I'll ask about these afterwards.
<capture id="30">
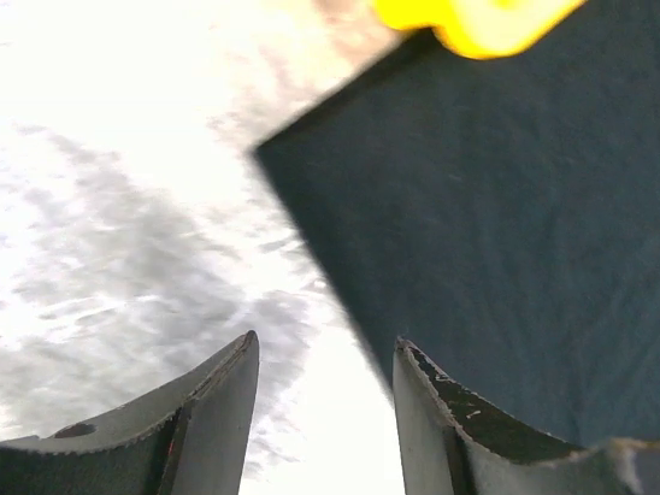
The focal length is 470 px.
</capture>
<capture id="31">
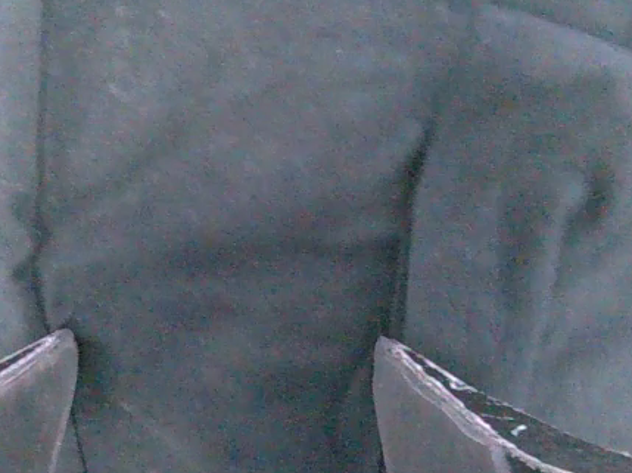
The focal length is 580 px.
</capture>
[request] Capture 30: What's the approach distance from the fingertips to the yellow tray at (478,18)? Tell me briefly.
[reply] It's 6.5 centimetres.
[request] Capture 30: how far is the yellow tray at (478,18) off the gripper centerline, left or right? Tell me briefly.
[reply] Just about 4.4 centimetres right.
